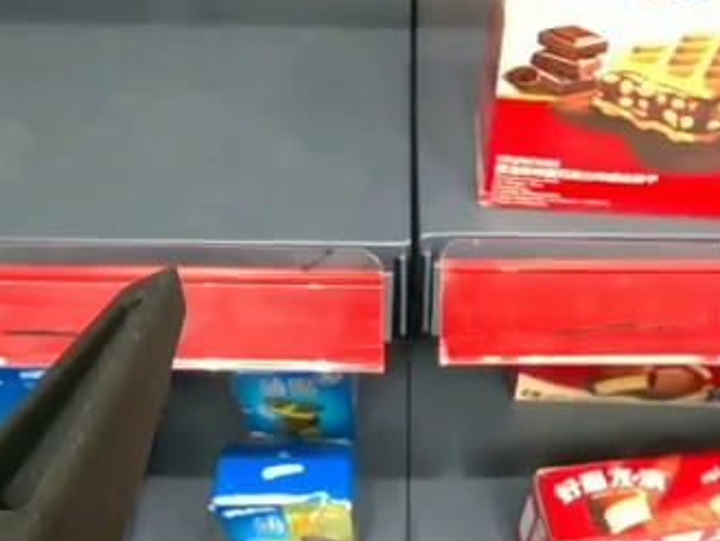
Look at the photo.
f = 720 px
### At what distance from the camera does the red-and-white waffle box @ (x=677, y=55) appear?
20.7 cm.

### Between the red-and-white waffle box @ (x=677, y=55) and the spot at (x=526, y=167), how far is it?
6.1 cm.

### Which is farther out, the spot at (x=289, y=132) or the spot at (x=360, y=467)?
The spot at (x=360, y=467).

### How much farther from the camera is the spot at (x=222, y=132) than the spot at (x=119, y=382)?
21.2 cm.

